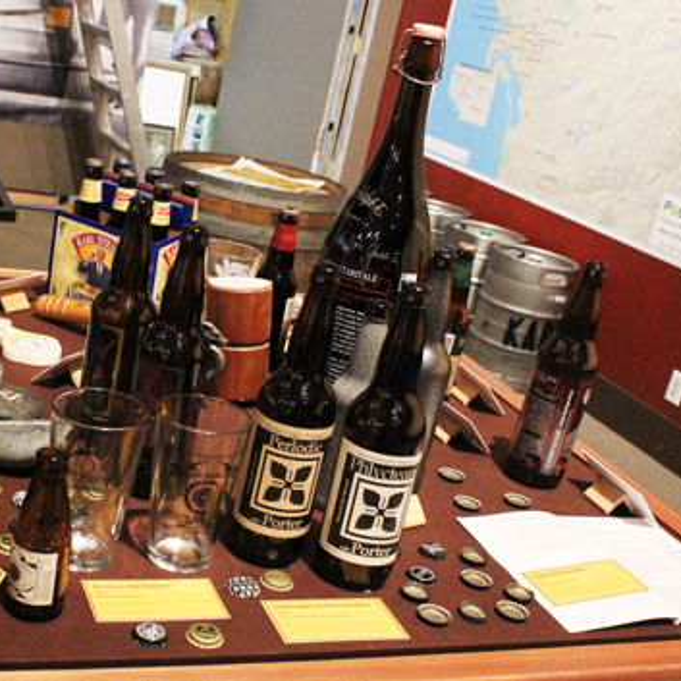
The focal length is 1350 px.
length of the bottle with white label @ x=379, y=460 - 275 millimetres
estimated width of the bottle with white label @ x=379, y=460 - 68 millimetres
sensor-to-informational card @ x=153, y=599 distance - 1166 millimetres
